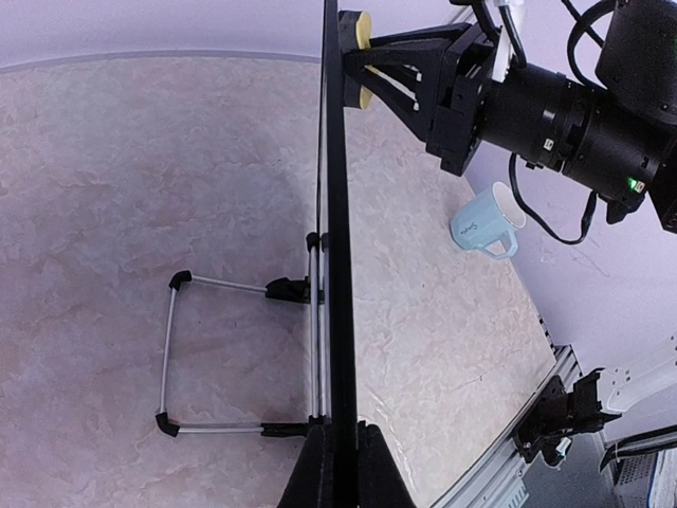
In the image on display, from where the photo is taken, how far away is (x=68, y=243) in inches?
11.82

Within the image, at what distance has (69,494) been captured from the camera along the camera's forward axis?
0.689 feet

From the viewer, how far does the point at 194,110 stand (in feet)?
1.46

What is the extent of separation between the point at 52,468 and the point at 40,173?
0.29m

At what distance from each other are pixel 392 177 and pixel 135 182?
38.9 centimetres

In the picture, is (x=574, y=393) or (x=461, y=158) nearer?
(x=461, y=158)

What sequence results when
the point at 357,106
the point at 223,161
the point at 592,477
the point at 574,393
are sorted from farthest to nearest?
the point at 592,477, the point at 574,393, the point at 223,161, the point at 357,106

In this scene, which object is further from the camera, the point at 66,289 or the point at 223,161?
the point at 223,161

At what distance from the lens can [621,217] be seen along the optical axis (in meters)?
0.18

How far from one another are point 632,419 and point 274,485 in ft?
2.51

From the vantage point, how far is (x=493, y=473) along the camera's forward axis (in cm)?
44.3

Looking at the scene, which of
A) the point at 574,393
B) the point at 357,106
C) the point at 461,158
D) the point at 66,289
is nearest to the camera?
the point at 461,158

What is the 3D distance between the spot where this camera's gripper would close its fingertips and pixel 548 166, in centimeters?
18.6

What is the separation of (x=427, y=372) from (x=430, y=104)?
14.13 inches

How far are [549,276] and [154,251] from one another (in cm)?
72.9

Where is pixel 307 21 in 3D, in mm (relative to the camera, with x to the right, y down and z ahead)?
(-57, -409, 568)

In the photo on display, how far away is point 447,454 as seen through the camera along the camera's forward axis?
42.1cm

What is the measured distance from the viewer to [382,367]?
42.9 centimetres

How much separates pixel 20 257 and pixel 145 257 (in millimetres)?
133

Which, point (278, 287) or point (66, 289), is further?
point (278, 287)

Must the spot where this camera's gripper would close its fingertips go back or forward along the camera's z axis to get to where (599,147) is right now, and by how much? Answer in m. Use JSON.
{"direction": "forward", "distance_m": 0.067}

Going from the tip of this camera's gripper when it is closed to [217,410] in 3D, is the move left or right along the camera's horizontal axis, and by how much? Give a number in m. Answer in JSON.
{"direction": "left", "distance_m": 0.115}

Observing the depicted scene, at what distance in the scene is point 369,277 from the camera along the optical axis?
47.8 centimetres

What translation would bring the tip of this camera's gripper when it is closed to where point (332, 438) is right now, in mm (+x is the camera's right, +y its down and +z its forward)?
(-3, -9, -16)

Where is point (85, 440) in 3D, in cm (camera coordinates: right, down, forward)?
(-21.8, 15.9, 24.0)

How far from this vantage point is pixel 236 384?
1.103ft

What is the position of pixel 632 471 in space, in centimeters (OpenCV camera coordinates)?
(67.3, 49.8, 56.8)
